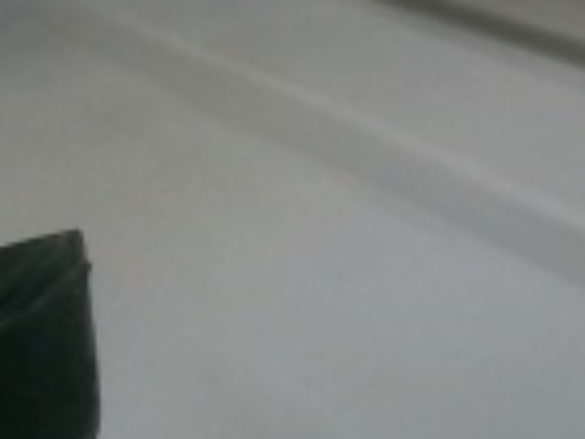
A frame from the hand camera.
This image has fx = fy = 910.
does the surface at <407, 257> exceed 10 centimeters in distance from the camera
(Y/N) Y
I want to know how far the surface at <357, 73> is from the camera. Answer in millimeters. 264 millimeters
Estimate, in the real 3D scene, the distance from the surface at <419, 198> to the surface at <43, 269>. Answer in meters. 0.150 meters
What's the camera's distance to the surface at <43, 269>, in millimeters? 81 millimeters
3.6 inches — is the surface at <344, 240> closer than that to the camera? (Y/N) N
